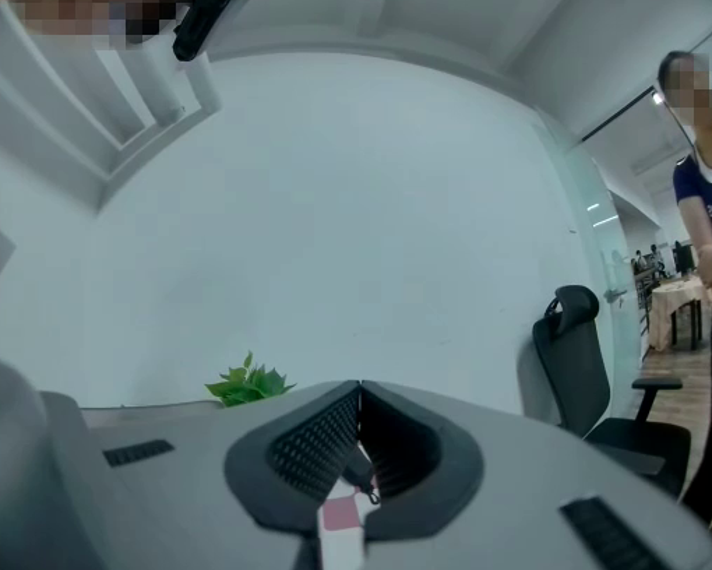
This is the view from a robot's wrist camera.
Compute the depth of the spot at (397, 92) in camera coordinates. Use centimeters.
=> 79.7 centimeters, roughly.
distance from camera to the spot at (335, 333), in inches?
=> Around 22.7 inches.
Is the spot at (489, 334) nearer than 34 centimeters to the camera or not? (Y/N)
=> N
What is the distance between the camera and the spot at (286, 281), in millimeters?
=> Maybe 577 millimeters.
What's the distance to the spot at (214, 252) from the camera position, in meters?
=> Somewhere near 0.552 meters.
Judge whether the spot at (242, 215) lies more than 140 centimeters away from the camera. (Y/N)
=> N
